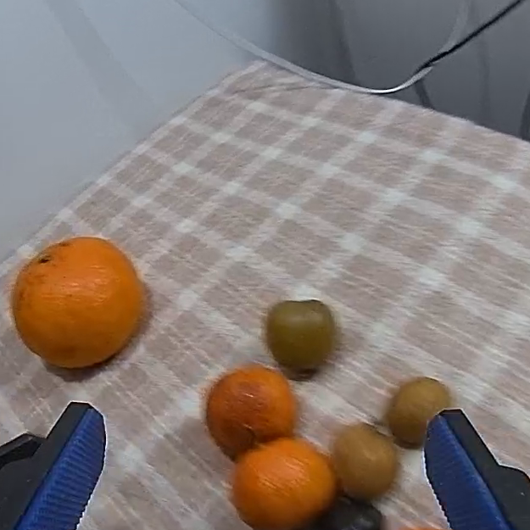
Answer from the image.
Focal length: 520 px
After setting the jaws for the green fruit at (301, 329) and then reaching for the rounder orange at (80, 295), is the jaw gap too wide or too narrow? too narrow
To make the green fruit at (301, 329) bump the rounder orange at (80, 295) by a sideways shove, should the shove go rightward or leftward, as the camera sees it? leftward
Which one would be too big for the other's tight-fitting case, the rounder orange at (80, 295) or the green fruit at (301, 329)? the rounder orange
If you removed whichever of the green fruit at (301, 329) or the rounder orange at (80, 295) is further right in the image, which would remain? the rounder orange
